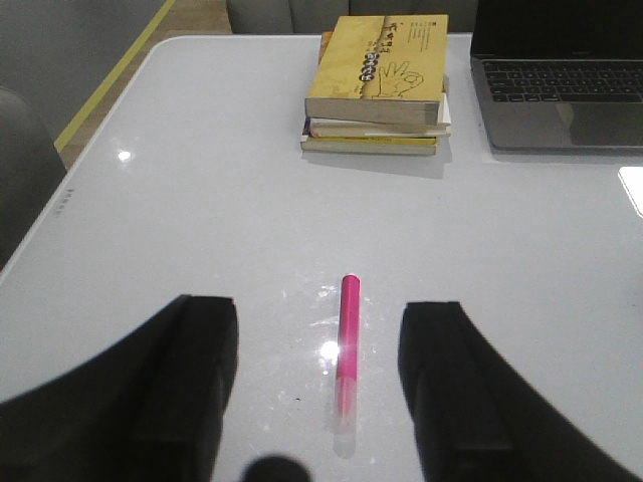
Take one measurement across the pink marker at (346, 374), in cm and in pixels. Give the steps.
Real span ≈ 12.5 cm
Opposite edges: (344, 433), (350, 274)
Apparent span = √((350 - 344)² + (433 - 274)²) = 159 px
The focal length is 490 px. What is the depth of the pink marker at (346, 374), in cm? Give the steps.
Depth = focal length × real span / apparent span = 490 × 12.5 / 159 = 38.5 cm
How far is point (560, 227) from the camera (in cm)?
47.1
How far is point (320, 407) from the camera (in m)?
0.358
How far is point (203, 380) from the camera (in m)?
0.086
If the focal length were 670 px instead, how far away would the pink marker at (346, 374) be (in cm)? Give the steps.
Depth = focal length × real span / apparent span = 670 × 12.5 / 159 = 52.7 cm
